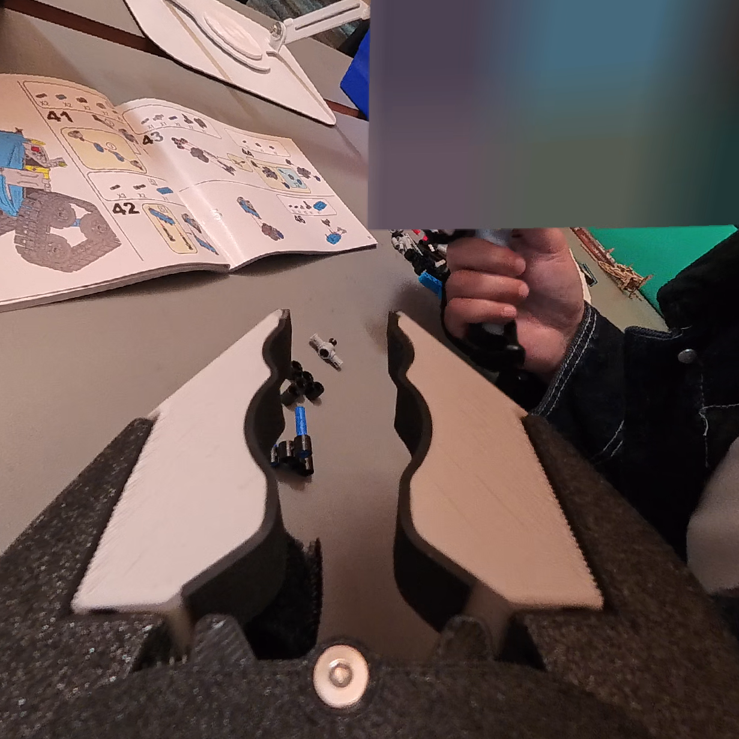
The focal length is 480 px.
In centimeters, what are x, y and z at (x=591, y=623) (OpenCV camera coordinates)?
(2.8, 3.2, 6.3)

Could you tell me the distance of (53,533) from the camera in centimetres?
6.9

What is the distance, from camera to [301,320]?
291 mm

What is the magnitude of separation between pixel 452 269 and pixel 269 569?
0.31 m

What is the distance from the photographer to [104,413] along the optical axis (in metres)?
0.18

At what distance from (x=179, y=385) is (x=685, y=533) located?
32.3cm

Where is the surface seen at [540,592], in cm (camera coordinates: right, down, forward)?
(2.2, 2.9, 6.5)

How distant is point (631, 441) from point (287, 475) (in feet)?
0.90

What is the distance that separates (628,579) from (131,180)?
265 mm

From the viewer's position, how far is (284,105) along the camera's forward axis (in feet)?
1.52

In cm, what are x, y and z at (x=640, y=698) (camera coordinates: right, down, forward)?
(3.0, 3.6, 5.5)

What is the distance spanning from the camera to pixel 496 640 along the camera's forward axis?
66mm

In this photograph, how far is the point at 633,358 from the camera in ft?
1.25

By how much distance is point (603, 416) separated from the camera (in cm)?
36.8

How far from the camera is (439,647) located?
0.06 metres

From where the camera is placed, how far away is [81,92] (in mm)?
252
